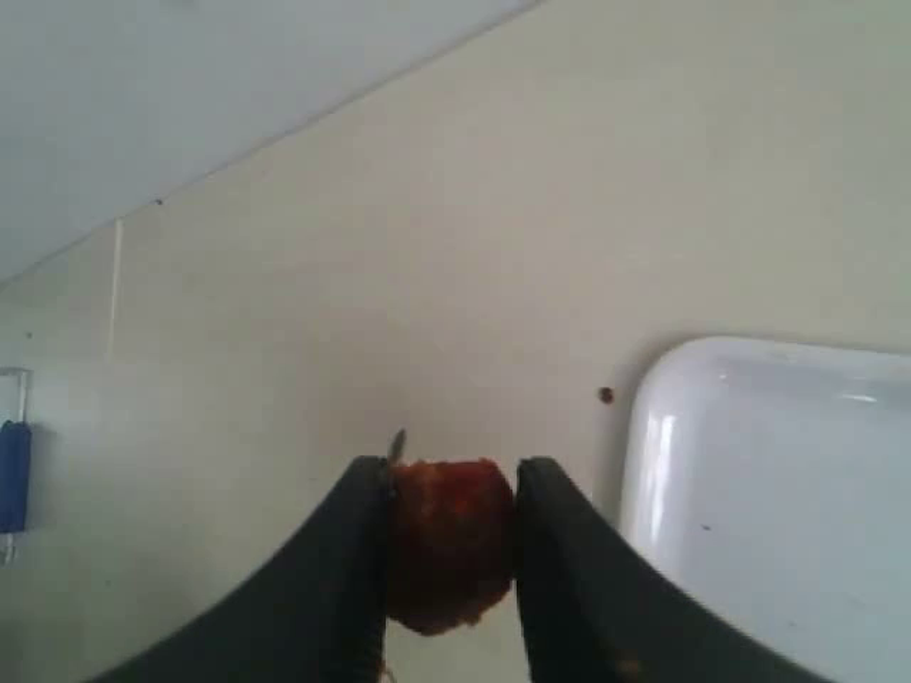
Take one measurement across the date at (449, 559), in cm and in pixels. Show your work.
True span ≈ 2.5 cm
Edge pixels: (449, 629), (451, 462)
Span in pixels = sqrt((451 - 449)^2 + (629 - 462)^2) = 167 px
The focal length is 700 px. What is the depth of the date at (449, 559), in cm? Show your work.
Depth = focal length * true span / span in pixels = 700 * 2.5 / 167 = 10.5 cm
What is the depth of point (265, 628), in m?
0.069
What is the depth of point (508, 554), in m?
0.109
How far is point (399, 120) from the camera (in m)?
0.405
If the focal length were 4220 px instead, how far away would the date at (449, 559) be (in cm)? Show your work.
Depth = focal length * true span / span in pixels = 4220 * 2.5 / 167 = 63.2 cm
